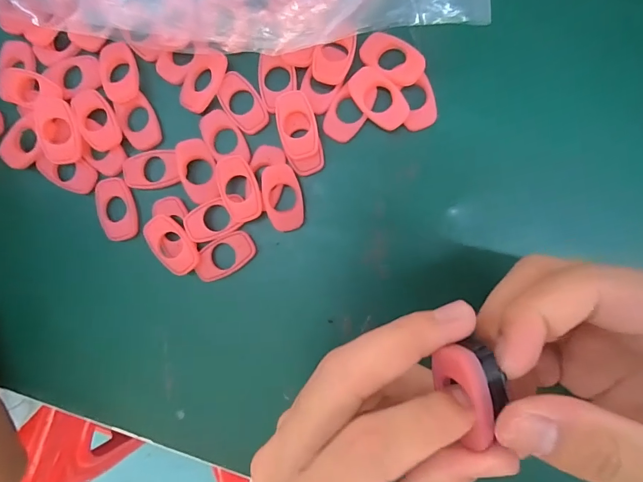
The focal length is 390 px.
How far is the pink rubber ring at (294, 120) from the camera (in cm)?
19.0
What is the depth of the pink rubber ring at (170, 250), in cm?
19.7
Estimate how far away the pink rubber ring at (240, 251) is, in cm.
19.9
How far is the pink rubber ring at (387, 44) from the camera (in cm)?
18.5
